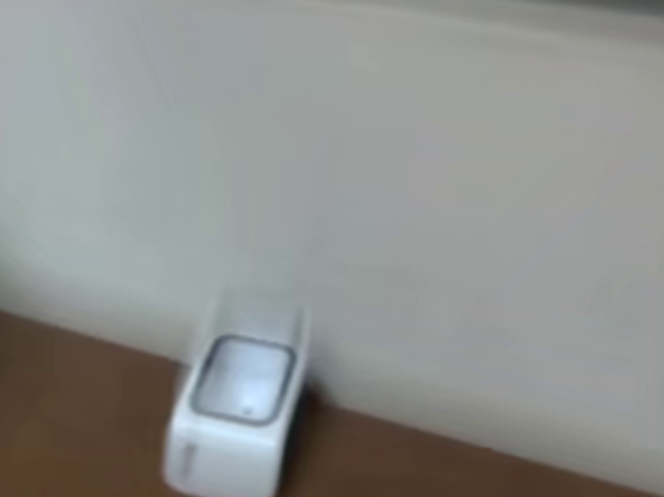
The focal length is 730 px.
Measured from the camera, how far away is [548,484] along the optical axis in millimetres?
616

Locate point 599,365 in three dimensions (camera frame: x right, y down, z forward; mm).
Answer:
(221, 97, 596)

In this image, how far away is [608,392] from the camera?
60.0 centimetres

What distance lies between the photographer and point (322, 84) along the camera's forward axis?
59.3 cm

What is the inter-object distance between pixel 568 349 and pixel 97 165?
45.2cm

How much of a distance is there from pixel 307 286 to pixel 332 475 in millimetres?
166

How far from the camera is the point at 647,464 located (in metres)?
0.611

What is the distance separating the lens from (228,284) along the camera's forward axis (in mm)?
683

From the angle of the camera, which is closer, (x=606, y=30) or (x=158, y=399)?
(x=606, y=30)

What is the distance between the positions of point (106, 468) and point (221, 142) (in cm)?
28.7

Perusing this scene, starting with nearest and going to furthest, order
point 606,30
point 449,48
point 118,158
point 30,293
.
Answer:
1. point 606,30
2. point 449,48
3. point 118,158
4. point 30,293

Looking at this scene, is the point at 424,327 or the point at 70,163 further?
the point at 70,163

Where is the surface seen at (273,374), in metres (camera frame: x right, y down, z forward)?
(-0.047, 0.103, 0.592)

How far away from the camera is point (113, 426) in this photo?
2.075 ft

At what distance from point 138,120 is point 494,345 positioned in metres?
0.370

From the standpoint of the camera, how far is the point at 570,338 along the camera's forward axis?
595 millimetres

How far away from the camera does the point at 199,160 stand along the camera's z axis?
65.0 cm

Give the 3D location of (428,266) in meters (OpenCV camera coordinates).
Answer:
(0.082, 0.016, 0.614)

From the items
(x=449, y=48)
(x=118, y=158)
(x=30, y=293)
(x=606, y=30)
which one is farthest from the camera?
(x=30, y=293)

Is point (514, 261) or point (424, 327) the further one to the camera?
point (424, 327)

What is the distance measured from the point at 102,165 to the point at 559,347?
44.0 cm

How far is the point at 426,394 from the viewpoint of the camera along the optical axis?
655 mm

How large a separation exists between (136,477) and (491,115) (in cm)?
39.7
